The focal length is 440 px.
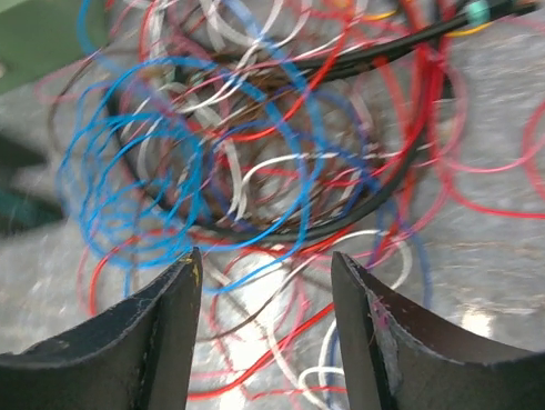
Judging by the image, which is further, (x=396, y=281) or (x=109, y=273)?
(x=109, y=273)

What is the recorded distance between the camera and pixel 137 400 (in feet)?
0.245

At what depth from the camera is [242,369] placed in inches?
10.54

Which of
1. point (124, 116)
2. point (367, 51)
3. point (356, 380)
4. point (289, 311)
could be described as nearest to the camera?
point (356, 380)

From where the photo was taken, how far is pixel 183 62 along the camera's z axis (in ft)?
0.910

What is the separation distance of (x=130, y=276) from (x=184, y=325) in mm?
205

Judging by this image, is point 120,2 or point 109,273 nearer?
point 109,273

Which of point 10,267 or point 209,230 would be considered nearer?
point 209,230

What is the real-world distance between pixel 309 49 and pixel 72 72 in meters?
0.198

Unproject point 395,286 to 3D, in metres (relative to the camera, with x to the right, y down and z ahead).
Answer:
(0.069, 0.045, 0.242)

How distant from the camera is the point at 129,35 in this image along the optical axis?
0.332 metres

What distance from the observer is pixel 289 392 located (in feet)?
0.842

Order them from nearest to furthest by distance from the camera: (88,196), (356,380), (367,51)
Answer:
(356,380) → (367,51) → (88,196)

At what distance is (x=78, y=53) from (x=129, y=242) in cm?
15.8

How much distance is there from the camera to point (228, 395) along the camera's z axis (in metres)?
0.270

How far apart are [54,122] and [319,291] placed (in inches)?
9.90

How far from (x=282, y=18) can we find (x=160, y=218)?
0.159 metres

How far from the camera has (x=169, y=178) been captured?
298 mm

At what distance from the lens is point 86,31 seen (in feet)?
1.036

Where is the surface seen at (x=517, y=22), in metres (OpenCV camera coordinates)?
(0.139, -0.103, 0.243)

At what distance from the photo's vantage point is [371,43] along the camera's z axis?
26.0cm

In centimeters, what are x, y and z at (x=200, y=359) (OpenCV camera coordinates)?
(-4.6, 9.9, 27.9)

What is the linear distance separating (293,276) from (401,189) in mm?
81
